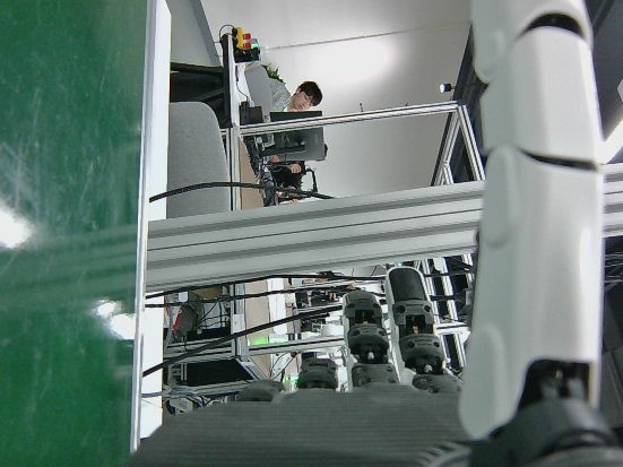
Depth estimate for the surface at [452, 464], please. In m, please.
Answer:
Maybe 0.072 m.
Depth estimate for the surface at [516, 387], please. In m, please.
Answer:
Maybe 0.064 m.
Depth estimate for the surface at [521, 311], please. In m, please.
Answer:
Maybe 0.065 m.
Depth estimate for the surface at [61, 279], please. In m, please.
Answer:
Maybe 0.218 m.
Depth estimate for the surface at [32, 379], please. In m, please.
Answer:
Maybe 0.188 m.
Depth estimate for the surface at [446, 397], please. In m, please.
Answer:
Maybe 0.095 m.
